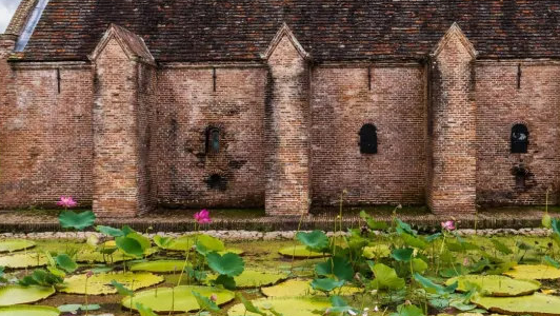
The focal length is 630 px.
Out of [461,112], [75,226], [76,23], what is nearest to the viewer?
[75,226]

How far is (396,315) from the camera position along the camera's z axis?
693cm

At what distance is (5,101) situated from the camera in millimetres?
16387

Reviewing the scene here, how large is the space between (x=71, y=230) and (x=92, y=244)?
3.80 m

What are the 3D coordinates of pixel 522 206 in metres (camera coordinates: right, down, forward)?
(6.08, 1.24, 15.12)

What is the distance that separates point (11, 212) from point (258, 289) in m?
9.76

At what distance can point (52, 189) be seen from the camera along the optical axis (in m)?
16.6

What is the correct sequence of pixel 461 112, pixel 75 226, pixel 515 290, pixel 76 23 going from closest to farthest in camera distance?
pixel 515 290 → pixel 75 226 → pixel 461 112 → pixel 76 23

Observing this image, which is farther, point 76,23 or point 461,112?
point 76,23

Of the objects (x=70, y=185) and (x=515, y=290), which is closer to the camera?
(x=515, y=290)

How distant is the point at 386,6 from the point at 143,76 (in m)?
6.44

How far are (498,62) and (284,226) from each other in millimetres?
6772

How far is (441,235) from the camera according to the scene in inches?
372

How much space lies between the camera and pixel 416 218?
1356cm

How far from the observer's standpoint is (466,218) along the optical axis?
13494 millimetres

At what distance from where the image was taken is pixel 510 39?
1527 centimetres

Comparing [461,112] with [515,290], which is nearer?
[515,290]

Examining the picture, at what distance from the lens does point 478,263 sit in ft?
29.3

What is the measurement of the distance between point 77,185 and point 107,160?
2003 mm

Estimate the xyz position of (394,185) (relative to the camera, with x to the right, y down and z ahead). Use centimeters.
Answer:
(293, 72, 1579)

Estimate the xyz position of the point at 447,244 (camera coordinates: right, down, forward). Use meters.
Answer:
(2.49, 1.29, 9.08)

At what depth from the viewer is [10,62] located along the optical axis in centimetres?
1621

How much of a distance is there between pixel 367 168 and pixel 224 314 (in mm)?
9086
